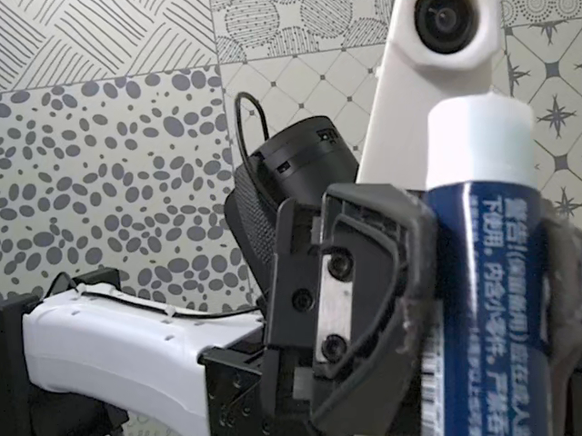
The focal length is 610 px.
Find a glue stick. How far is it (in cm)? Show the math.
Pixel: (486, 378)
Edge pixels: (423, 356), (544, 358)
Size in the image = sqrt((544 - 423)^2 + (358 - 356)^2) = 121 px
True size: about 2.2 cm
Depth = focal length * true size / size in the image = 610 * 2.2 / 121 = 11.1 cm
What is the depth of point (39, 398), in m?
0.40
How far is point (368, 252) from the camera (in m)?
0.17
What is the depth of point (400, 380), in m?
0.14
